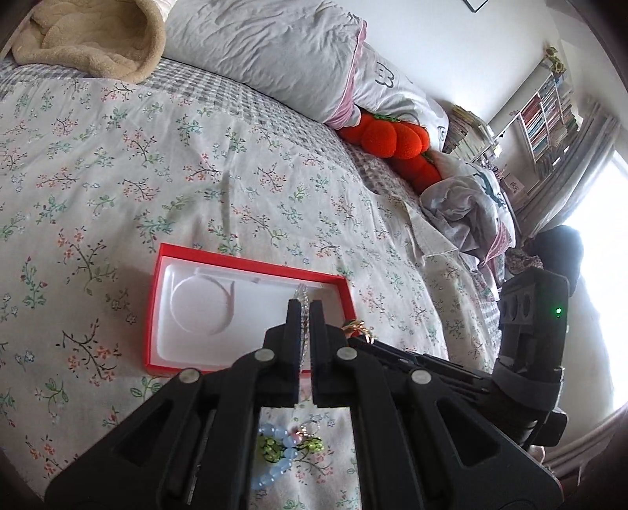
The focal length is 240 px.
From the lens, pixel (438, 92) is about 96.6 centimetres away.
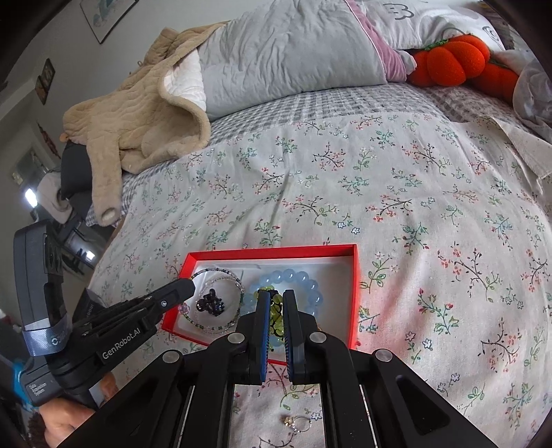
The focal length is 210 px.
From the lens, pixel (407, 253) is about 18.4 centimetres away.
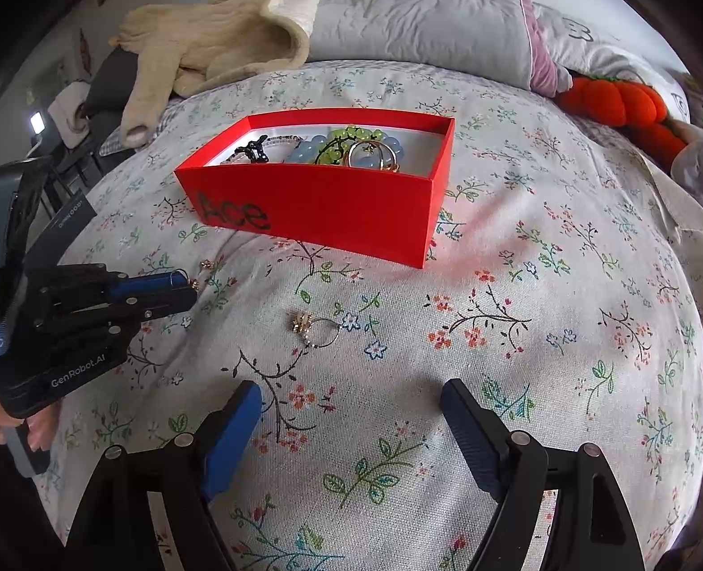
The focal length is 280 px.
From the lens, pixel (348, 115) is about 17.7 centimetres away.
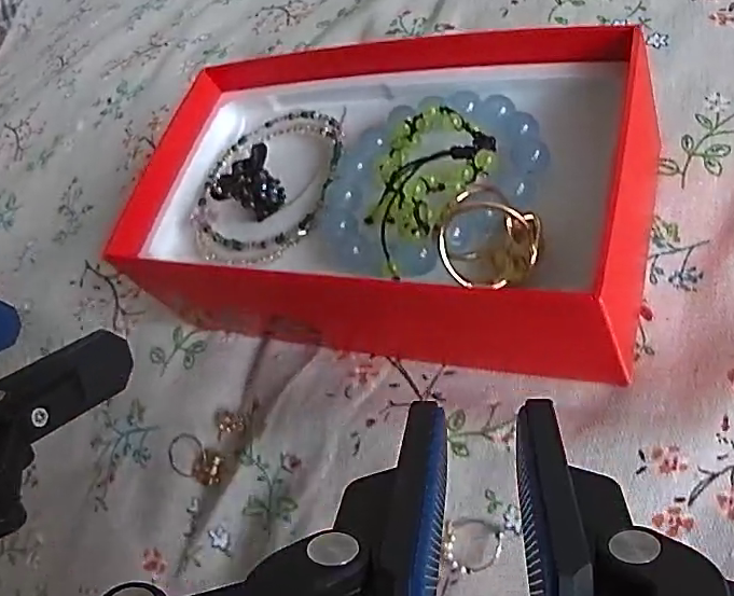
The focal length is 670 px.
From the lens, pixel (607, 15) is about 24.8 centimetres away.
